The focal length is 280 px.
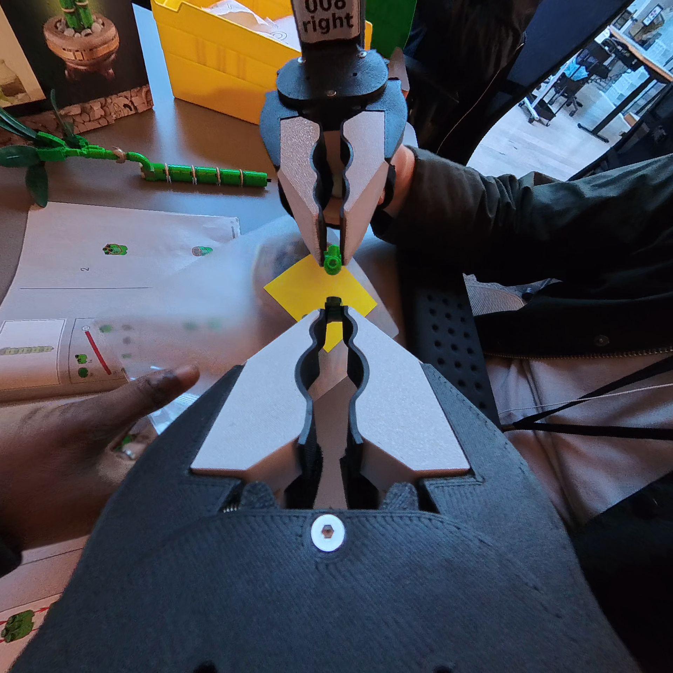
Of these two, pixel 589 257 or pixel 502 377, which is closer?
pixel 589 257

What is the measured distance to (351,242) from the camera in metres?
0.15

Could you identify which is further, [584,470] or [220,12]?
[220,12]

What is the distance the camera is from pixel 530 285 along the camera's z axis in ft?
2.18

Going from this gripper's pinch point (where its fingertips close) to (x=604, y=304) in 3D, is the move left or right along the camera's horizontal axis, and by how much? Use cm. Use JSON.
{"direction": "right", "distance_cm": 28.0}

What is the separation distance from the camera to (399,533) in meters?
0.05

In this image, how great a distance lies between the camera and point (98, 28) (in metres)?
0.27

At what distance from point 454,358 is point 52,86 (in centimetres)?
48.1

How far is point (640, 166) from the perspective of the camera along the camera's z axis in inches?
12.14

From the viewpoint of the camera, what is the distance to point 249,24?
38.1 centimetres

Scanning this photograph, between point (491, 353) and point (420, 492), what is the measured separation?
40.7 cm

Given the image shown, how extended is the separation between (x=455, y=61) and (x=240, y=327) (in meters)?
0.99

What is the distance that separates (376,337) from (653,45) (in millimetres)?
6621

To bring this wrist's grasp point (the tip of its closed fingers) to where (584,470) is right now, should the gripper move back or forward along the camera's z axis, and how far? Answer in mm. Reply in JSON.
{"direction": "forward", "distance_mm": 136}

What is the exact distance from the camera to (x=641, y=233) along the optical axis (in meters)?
0.29

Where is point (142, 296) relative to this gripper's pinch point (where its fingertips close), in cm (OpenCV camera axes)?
(-16.9, -2.1, 9.4)

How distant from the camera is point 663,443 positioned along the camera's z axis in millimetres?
249

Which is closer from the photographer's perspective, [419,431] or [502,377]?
[419,431]

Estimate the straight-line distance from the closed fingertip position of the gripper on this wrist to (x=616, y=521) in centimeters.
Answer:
32.2

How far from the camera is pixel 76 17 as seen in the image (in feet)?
0.83

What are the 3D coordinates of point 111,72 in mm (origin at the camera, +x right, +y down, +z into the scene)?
(-236, -278, 297)

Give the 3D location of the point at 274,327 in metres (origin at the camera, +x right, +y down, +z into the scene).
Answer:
(-0.060, -0.008, 0.275)

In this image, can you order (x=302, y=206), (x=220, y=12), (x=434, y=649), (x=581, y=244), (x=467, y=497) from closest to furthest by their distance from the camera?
(x=434, y=649) → (x=467, y=497) → (x=302, y=206) → (x=581, y=244) → (x=220, y=12)

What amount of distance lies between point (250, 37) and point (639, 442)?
587mm

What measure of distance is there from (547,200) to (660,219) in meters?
0.11

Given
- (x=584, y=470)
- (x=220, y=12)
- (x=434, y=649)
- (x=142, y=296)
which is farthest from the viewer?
(x=220, y=12)

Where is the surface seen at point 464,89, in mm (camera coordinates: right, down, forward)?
(386, -744, 851)
